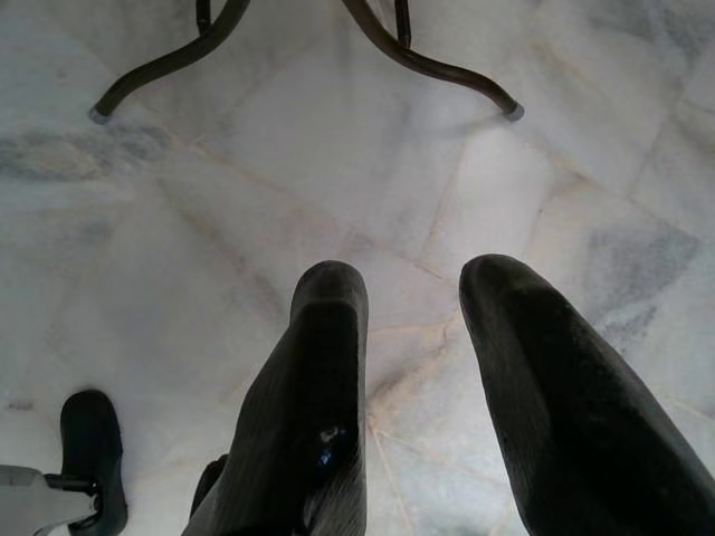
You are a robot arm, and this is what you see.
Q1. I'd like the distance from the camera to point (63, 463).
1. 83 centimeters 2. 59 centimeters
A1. 2. 59 centimeters

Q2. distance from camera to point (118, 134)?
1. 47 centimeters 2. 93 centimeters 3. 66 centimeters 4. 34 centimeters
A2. 3. 66 centimeters

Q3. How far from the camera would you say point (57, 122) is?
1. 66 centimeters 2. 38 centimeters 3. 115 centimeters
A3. 1. 66 centimeters

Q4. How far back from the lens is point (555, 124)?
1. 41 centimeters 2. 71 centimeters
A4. 2. 71 centimeters

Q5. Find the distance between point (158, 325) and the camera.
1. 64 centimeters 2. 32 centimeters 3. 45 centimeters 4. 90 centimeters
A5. 1. 64 centimeters

